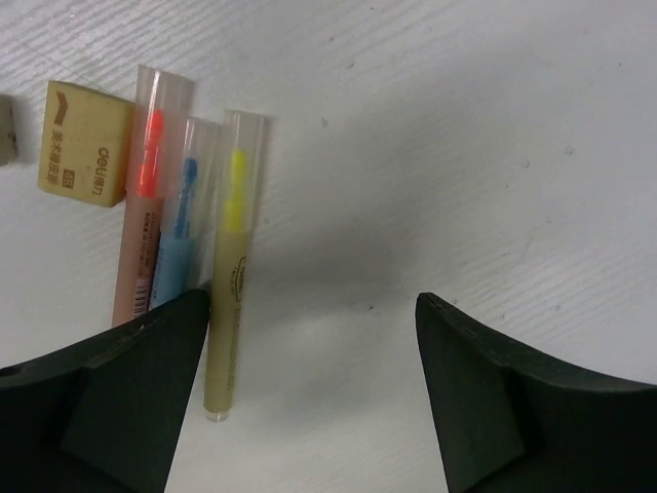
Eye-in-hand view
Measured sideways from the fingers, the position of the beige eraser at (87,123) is 0.063m to the left.
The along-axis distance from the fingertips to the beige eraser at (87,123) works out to 0.019m.
